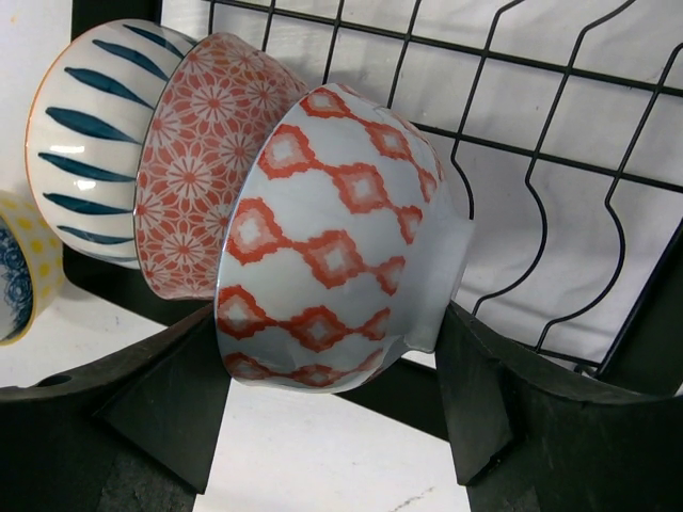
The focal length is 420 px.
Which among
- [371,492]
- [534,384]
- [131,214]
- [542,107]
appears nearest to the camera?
[534,384]

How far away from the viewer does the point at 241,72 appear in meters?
0.145

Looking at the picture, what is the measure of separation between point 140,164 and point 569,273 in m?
0.202

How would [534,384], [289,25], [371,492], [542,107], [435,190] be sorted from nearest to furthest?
[534,384], [435,190], [542,107], [289,25], [371,492]

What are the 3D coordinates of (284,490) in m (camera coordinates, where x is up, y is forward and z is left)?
(-0.182, 0.320, 0.050)

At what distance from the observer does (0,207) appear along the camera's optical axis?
264 millimetres

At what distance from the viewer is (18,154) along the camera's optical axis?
314 mm

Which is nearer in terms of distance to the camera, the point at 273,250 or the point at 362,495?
the point at 273,250

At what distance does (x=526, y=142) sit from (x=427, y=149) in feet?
0.312

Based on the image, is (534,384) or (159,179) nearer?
(534,384)

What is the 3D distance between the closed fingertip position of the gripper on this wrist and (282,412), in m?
0.184

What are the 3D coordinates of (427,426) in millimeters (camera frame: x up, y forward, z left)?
(-78, 189, -35)

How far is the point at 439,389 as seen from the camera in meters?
0.218

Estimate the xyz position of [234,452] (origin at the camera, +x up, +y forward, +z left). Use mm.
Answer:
(-156, 325, 90)

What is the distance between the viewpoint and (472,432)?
10.1cm

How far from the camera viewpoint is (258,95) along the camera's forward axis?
0.469ft

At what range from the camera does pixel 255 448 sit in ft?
1.042

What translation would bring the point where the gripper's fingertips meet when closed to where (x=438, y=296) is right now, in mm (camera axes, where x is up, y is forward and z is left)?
(6, -21, -32)

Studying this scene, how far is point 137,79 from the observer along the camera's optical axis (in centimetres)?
14.8

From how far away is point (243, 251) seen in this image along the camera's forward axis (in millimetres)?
108

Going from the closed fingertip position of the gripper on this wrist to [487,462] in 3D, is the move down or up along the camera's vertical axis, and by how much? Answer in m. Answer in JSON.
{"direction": "down", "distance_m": 0.026}

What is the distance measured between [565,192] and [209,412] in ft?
0.612

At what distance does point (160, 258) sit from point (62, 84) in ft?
0.229

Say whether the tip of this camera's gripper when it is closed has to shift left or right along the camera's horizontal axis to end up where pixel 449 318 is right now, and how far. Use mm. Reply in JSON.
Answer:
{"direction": "right", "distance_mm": 35}

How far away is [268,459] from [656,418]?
320 millimetres

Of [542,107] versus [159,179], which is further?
[542,107]
